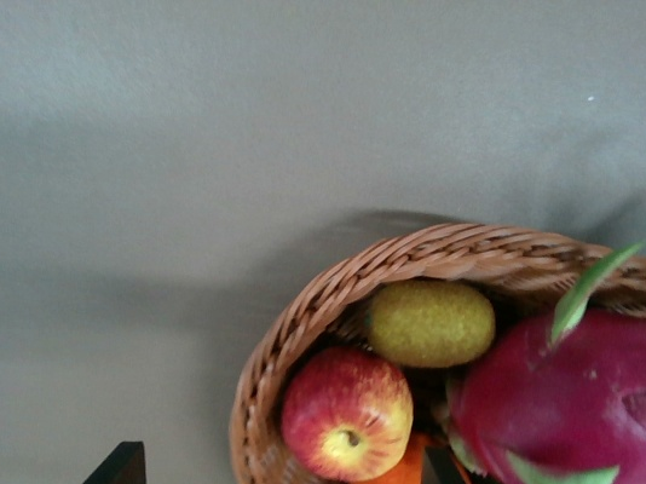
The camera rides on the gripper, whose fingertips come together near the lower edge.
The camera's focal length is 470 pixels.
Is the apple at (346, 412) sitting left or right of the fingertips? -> Right.
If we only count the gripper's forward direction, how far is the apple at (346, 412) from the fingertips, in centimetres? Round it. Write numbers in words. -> Seven centimetres.
